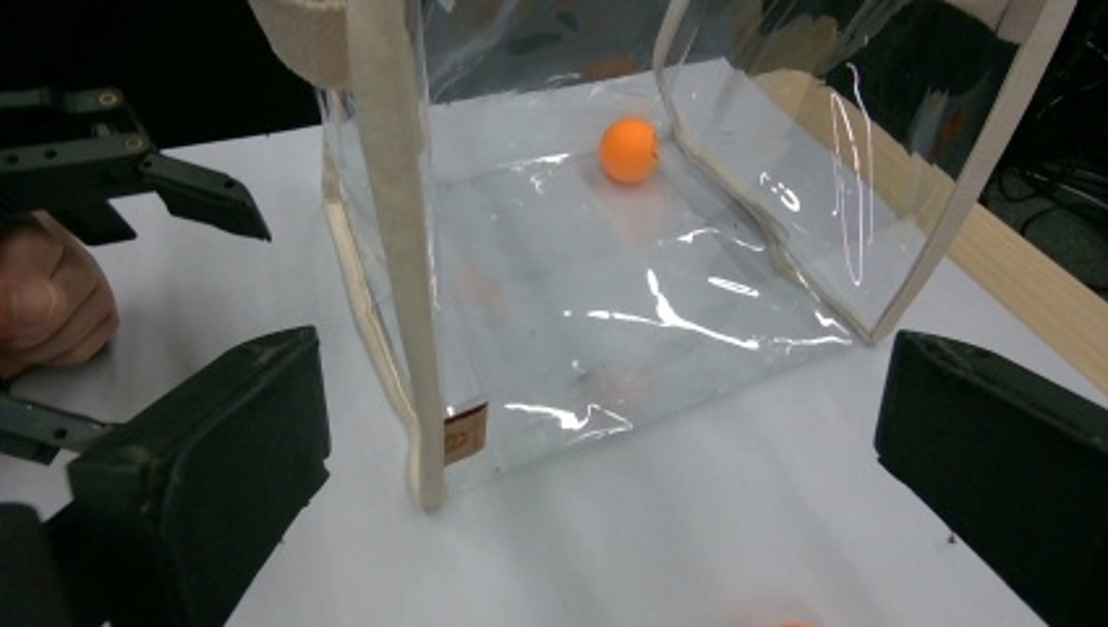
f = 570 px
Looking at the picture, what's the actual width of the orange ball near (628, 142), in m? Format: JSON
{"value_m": 0.036}
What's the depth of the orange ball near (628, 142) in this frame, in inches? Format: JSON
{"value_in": 13.6}
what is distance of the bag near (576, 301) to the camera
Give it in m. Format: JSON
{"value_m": 0.306}
